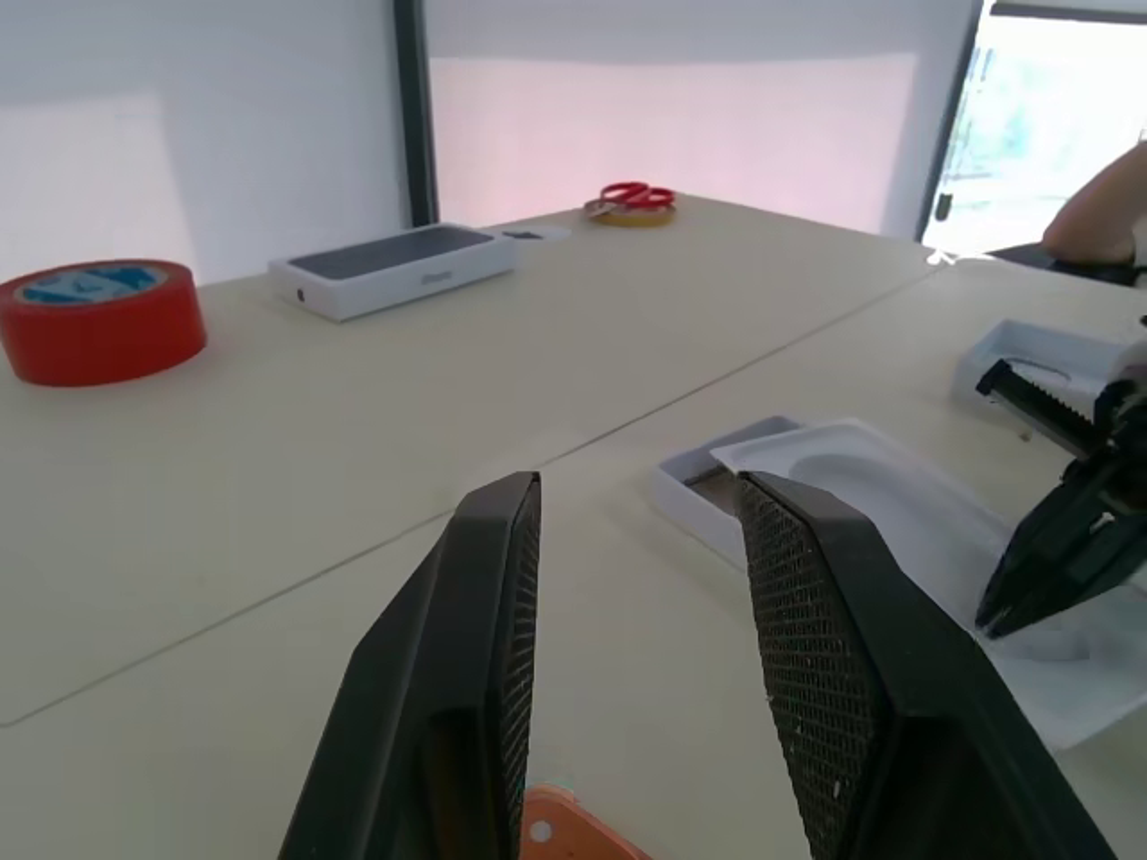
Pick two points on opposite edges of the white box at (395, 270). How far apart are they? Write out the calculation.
Physical span ~ 19.9 cm
Edges: (281, 296), (515, 243)
Span in the image = sqrt((515 - 281)**2 + (296 - 243)**2) = 240 px
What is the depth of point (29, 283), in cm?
45.3
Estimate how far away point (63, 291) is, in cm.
45.0
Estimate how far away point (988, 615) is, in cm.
24.4
